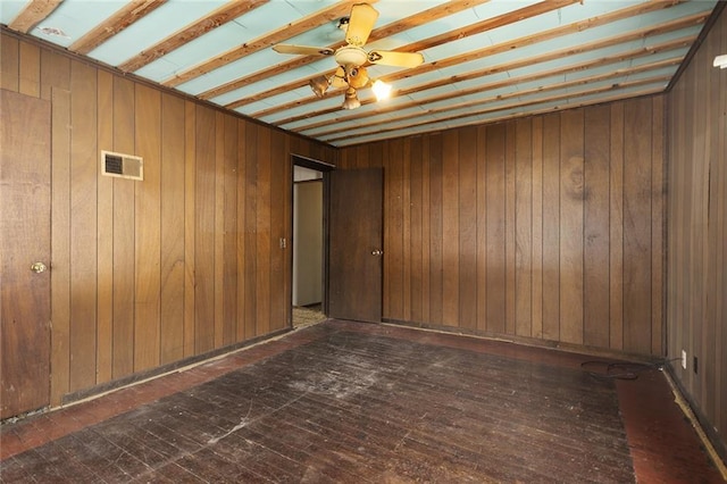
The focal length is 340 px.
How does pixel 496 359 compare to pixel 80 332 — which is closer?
pixel 80 332

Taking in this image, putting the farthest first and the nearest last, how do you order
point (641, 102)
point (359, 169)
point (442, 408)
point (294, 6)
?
point (359, 169) → point (641, 102) → point (442, 408) → point (294, 6)

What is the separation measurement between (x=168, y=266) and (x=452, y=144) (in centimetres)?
362

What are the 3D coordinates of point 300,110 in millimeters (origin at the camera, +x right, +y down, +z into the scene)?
(-703, -1463, 3785)

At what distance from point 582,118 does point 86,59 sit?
4.67 metres

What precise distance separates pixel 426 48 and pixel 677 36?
174cm

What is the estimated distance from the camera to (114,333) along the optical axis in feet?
9.29

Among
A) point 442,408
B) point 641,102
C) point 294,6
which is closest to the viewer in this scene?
point 294,6

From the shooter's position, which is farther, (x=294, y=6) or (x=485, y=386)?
(x=485, y=386)

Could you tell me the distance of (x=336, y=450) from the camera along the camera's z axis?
2.01m

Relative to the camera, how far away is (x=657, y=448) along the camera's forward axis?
2037mm

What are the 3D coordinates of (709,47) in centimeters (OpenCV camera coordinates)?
(225, -127, 221)

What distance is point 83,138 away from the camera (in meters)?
2.66

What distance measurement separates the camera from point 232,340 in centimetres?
382

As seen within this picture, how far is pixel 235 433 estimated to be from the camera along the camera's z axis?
219 cm

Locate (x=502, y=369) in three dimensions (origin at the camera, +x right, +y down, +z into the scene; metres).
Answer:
(1.33, 1.22, 3.24)

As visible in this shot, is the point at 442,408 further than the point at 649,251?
No

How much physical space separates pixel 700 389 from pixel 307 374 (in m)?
2.92

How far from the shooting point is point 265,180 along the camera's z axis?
4219 mm

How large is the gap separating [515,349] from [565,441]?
1.79m

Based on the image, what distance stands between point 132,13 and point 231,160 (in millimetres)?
1774

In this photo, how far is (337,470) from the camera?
6.03 ft

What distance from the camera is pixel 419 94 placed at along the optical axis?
336cm
